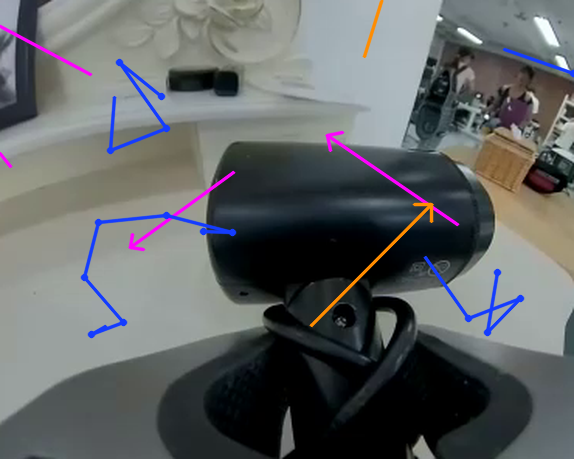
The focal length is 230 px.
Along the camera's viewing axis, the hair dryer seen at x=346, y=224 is 9 centimeters out.
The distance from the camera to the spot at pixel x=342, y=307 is 9 centimeters.
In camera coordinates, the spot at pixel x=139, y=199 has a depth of 22 centimeters.
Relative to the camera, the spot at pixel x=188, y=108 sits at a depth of 16 centimeters.
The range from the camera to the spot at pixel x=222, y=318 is 15 centimeters.
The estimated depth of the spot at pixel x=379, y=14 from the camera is 27 centimeters.
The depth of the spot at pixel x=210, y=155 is 21 centimeters.
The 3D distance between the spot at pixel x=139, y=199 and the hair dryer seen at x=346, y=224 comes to 22 centimeters.
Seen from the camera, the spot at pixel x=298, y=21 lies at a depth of 23 centimeters.
